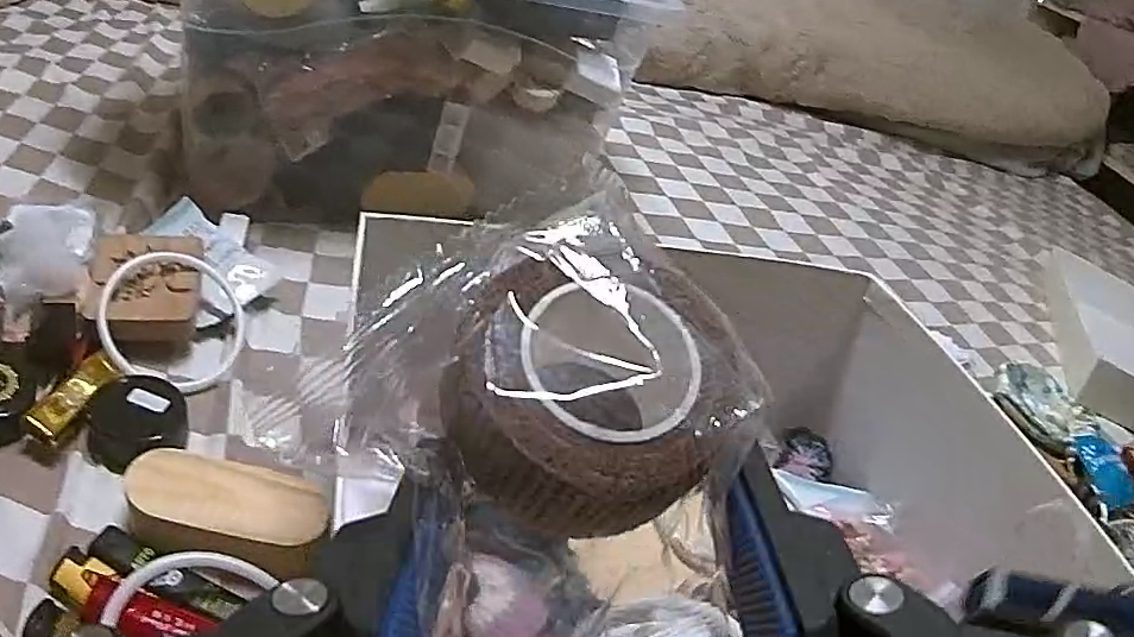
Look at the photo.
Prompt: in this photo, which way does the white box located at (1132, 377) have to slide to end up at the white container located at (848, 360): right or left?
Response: left

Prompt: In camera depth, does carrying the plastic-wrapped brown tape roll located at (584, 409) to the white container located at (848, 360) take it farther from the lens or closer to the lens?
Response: farther

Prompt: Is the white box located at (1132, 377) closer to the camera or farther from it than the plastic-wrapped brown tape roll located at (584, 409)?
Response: farther

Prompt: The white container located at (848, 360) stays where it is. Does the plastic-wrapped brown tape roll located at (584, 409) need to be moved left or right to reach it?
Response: right

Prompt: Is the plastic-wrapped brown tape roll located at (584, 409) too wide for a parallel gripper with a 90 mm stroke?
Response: no

